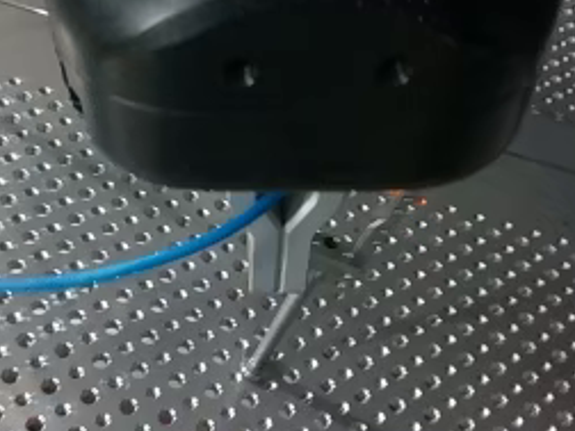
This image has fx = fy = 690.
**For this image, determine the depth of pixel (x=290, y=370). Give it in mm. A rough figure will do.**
Estimated at 377 millimetres.

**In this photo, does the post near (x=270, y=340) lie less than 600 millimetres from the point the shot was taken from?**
Yes

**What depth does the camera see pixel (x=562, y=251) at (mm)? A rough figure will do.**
It's about 484 millimetres away.

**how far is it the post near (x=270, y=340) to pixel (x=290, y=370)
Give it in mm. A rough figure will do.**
41 millimetres

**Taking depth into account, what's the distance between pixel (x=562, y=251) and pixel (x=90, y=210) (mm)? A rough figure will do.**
Just about 311 millimetres.

